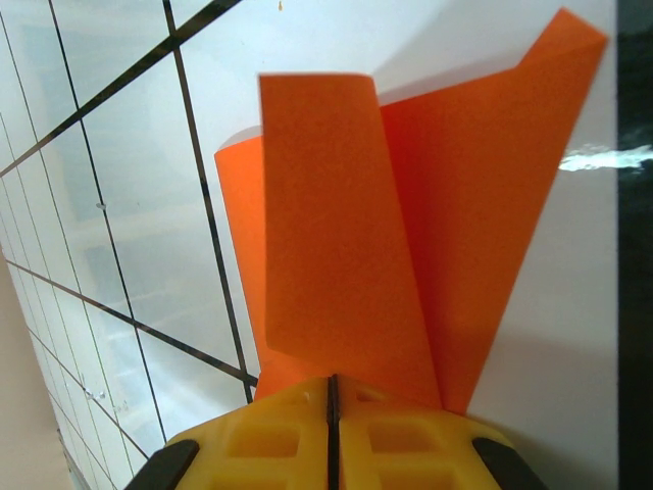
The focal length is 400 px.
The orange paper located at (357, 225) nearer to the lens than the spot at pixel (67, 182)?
Yes.
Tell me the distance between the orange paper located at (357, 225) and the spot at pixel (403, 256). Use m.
0.010 m.
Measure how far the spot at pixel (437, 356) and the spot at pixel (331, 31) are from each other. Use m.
0.061 m.
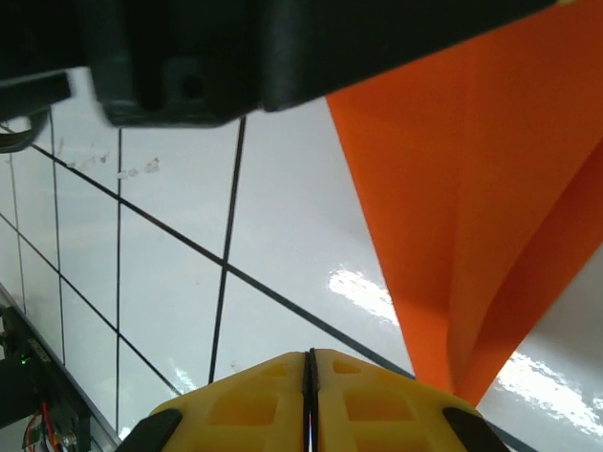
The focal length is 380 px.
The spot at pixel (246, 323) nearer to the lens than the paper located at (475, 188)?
No.
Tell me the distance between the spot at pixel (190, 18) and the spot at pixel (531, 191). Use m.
0.087 m.
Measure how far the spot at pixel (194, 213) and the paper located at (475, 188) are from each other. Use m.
0.131 m.
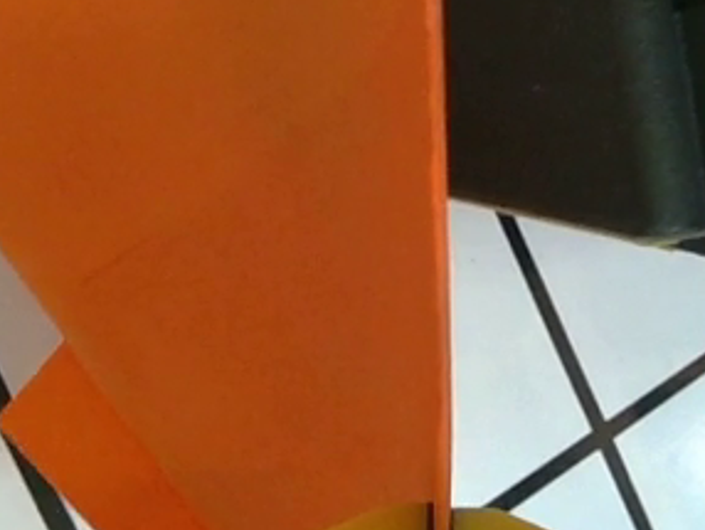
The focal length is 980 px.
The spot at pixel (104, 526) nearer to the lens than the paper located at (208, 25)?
No.
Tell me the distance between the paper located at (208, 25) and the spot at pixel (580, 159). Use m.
0.041 m.
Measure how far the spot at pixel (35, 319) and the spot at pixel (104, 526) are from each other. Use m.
0.035 m.
